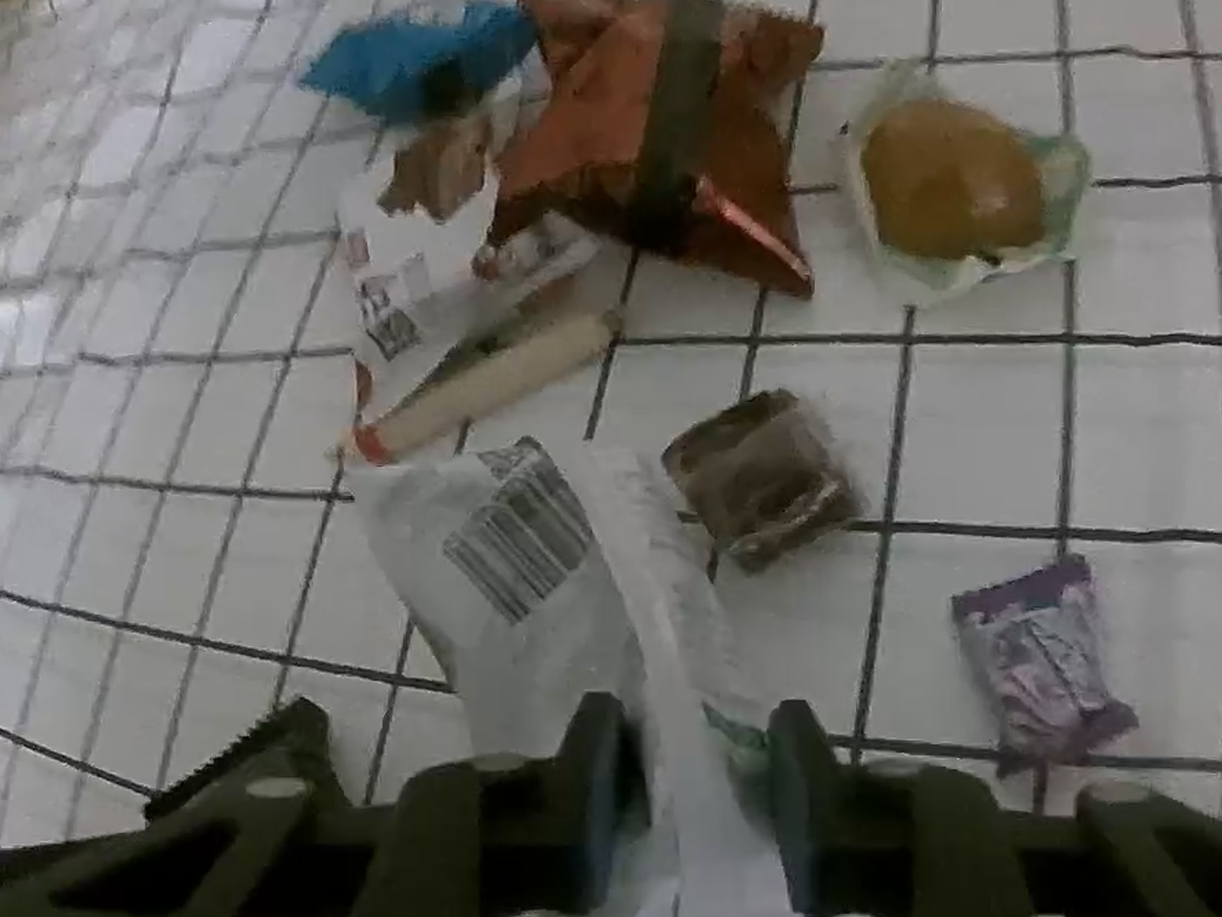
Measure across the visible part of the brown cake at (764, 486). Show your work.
Physical size: about 3.2 cm
Edge pixels: (725, 410), (796, 549)
Apparent size = sqrt((796 - 725)^2 + (549 - 410)^2) = 156 px
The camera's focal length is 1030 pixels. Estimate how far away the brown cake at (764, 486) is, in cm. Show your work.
Depth = focal length * physical size / apparent size = 1030 * 3.2 / 156 = 21.1 cm
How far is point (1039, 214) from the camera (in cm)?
22.1
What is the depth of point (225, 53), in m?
0.40
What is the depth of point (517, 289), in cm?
25.5
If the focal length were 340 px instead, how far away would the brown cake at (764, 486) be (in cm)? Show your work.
Depth = focal length * physical size / apparent size = 340 * 3.2 / 156 = 7.0 cm
